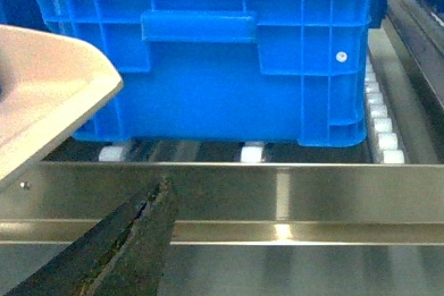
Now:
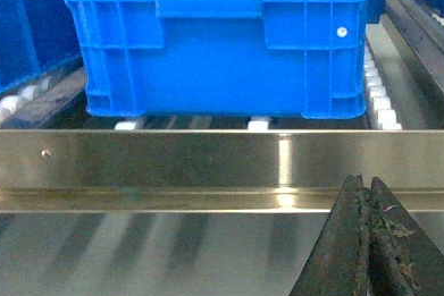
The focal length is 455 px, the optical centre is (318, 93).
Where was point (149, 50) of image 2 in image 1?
[135, 74]
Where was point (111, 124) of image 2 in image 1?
[96, 148]
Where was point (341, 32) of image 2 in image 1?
[340, 57]
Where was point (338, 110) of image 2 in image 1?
[337, 137]
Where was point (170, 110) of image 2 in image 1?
[159, 135]
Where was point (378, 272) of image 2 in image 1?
on the gripper
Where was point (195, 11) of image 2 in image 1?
[184, 36]
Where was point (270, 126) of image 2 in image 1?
[264, 155]
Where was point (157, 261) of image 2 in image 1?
hidden
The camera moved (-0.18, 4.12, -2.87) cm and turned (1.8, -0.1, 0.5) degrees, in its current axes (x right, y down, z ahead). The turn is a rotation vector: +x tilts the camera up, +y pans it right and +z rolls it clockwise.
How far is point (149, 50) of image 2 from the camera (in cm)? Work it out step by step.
Match in image 1: (135, 74)
Lens distortion: small
Corrected for the turn = (135, 74) rotated by (-1.8, 0.1, -0.5) degrees = (136, 90)
Shift in y = 90 - 50 = 40 px
Pixels from centre = 90 - 93 = -3 px
Depth = (focal length * move down - pixels from centre * move ahead) / shift = (455 * 4.12 - (-3) * (-2.87)) / 40 = (1874.6 - 8.61) / 40 = 1865.99 / 40 = 46.6 cm
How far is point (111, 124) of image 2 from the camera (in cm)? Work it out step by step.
Match in image 1: (96, 148)
Lens distortion: small
Corrected for the turn = (96, 148) rotated by (-1.8, 0.1, -0.5) degrees = (97, 164)
Shift in y = 164 - 124 = 40 px
Pixels from centre = 164 - 93 = 71 px
Depth = (focal length * move down - pixels from centre * move ahead) / shift = (455 * 4.12 - 71 * (-2.87)) / 40 = (1874.6 - (-203.77)) / 40 = 2078.37 / 40 = 52.0 cm
